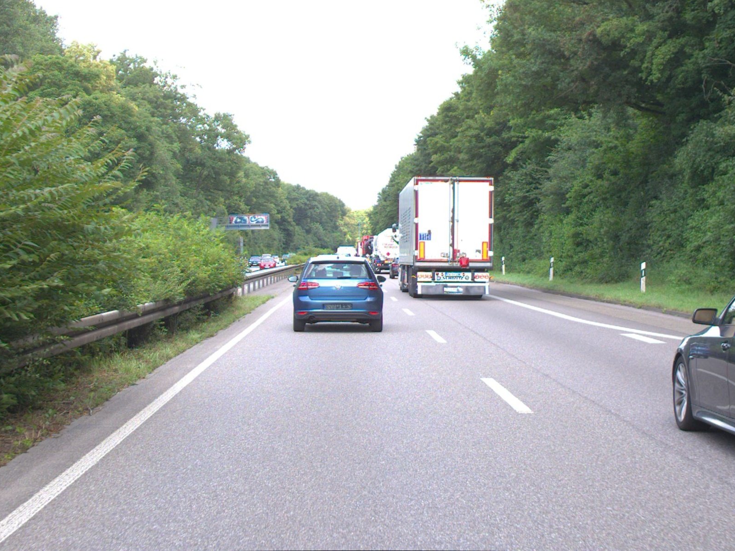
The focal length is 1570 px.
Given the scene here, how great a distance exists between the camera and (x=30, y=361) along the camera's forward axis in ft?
43.4

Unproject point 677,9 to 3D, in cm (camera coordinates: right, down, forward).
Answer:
(1065, -906, 5405)

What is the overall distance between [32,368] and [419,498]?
559cm

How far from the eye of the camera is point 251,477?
1075cm

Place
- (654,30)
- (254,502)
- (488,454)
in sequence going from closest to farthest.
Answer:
(254,502)
(488,454)
(654,30)

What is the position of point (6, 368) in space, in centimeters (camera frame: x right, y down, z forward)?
(-285, 73, 1241)

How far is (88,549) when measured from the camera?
8117 millimetres

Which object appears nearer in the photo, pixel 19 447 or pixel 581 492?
pixel 581 492

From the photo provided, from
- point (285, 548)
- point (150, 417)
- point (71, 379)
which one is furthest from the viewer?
point (71, 379)

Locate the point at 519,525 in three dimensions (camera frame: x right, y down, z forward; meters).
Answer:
(0.86, 1.41, 8.93)

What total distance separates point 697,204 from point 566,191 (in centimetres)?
2300

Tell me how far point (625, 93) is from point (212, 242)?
26794 millimetres

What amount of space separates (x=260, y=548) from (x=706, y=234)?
45.1m

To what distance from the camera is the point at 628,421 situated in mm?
14215

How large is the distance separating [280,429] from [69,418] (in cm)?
203

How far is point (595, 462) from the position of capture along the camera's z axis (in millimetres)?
11467

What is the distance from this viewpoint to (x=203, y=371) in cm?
1958

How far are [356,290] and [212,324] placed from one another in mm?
3179

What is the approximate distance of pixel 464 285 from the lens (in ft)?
165

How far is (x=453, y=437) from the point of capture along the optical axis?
1297 centimetres

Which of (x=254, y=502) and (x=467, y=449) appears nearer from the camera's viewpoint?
(x=254, y=502)

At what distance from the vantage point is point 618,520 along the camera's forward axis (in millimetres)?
9105

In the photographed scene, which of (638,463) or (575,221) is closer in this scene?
(638,463)
